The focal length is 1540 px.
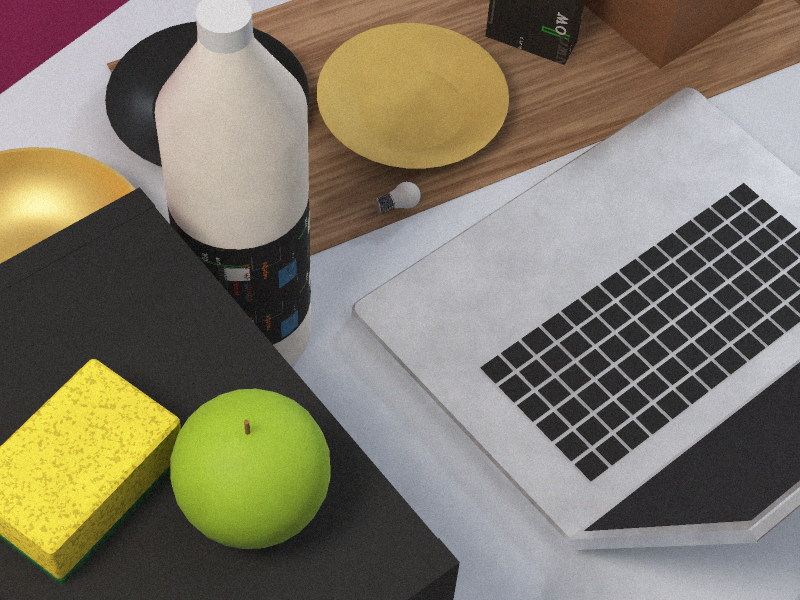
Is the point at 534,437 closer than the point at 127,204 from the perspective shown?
No

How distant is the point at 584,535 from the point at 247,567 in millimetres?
282

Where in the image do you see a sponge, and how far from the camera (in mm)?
(82,468), 753 mm

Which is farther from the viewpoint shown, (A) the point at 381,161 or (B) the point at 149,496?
(A) the point at 381,161

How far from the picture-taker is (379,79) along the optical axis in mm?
1214

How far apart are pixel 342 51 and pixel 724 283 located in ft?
1.14

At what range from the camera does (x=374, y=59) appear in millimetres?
1217

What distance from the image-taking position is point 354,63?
121.0 cm

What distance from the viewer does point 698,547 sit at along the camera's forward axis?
3.299ft

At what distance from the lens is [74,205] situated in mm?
1124

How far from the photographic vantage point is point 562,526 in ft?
3.27

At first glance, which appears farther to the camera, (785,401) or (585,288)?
(585,288)

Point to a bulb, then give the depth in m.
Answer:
(399, 198), 1.135 m

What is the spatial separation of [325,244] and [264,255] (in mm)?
187

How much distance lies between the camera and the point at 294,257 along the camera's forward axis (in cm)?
97.0

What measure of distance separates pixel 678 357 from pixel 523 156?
8.31 inches

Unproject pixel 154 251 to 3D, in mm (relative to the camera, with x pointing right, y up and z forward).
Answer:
(-139, 27, 874)

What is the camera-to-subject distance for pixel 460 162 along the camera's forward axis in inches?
46.29

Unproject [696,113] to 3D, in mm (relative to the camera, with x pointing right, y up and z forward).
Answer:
(230, 145, 1197)
